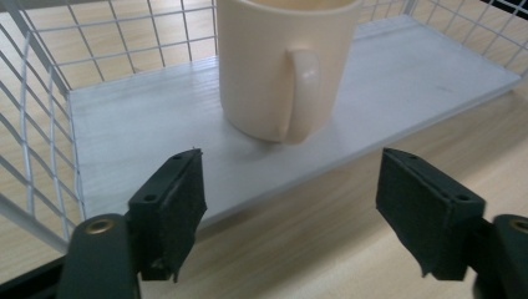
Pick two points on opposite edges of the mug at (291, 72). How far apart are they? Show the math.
True size ≈ 7.6 cm
Edges: (219, 72), (343, 72)
Size in the image = 343 - 219 = 124 px
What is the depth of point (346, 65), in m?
0.261
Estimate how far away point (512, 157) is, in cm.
22.1
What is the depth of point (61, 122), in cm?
21.1
